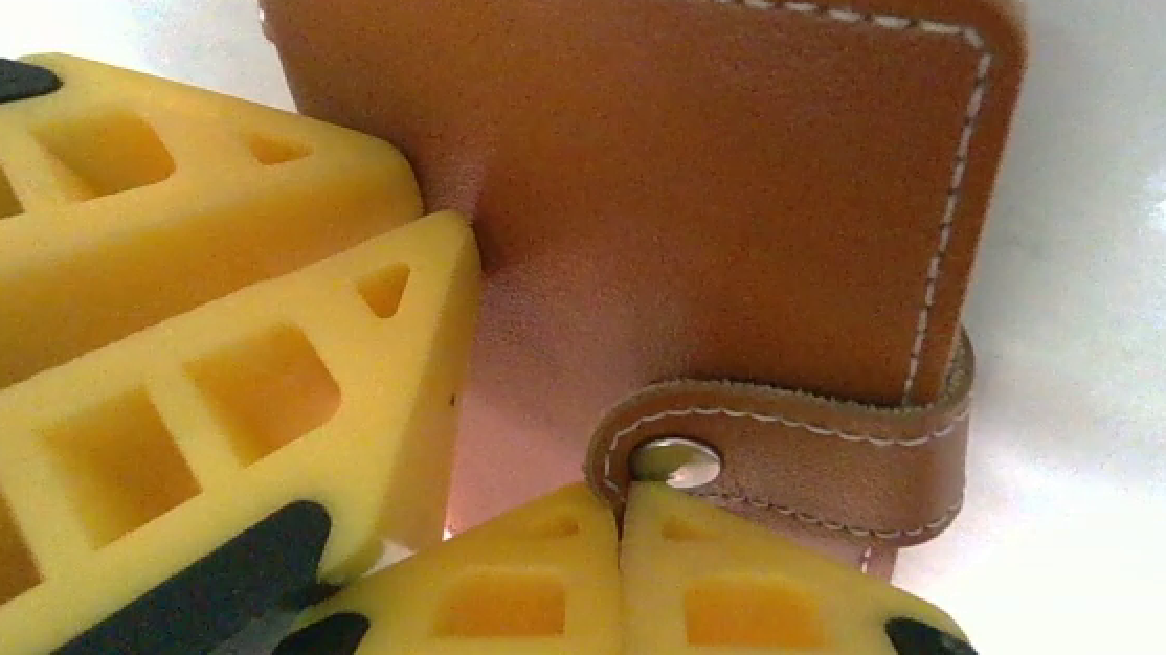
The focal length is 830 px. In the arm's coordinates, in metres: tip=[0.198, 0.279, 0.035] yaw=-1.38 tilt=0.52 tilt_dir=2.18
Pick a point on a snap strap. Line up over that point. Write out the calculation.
Snap strap: at (786, 438)
Spot straight below the gripper: (706, 382)
Error right in the image ≈ 0.015 m
Error up in the image ≈ 0.020 m, after correcting for the viewing angle (in raw pixels, the point is below the landing spot)
Image right, in the arm's axes = (cos(yaw), sin(yaw)) = (cos(-1.38), sin(-1.38)) = (0.190, -0.982)
Image up, in the arm's axes = (-sin(yaw), cos(yaw)) = (0.982, 0.190)
Move = error right × image right + error up × image up = 0.015 × (0.190, -0.982) + 0.020 × (0.982, 0.190) = (0.022, -0.011) m
Goal = tip + move = (0.198, 0.279) + (0.022, -0.011) = (0.220, 0.268) m
Distance to move = √(0.022² + (-0.011)²) = 0.025 m
Lined up before moving (within 0.02 m)? 0.025 ≥ 0.02, so no
